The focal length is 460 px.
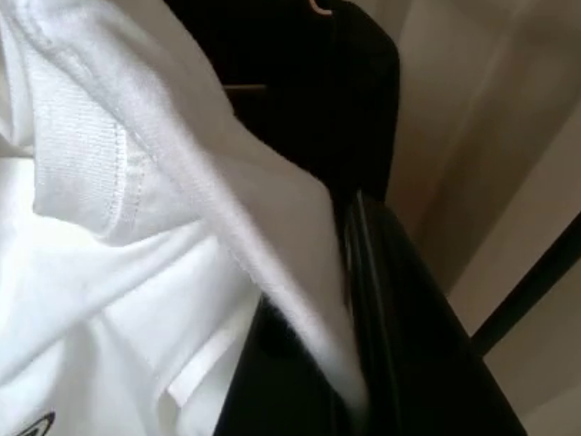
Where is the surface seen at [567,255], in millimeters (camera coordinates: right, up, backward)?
(186, -25, -303)

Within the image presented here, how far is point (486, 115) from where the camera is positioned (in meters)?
0.546

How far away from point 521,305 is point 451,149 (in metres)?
0.303

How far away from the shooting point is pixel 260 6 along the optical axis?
1.453 feet

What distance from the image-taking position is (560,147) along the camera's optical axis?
1.673ft

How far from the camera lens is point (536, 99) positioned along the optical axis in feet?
1.616

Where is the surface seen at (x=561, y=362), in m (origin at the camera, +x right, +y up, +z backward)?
(0.445, -0.236, -0.733)

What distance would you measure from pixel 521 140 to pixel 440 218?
20.3 cm

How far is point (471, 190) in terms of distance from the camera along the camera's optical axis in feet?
2.082

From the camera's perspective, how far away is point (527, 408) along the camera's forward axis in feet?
2.821

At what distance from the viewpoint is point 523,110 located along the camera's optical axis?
1.676ft

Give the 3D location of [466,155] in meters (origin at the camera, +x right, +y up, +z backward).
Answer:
(0.232, 0.083, -0.603)

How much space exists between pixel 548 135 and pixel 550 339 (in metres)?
0.374

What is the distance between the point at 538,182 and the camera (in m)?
0.557

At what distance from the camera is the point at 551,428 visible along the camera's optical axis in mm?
854

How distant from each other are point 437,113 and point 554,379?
524mm
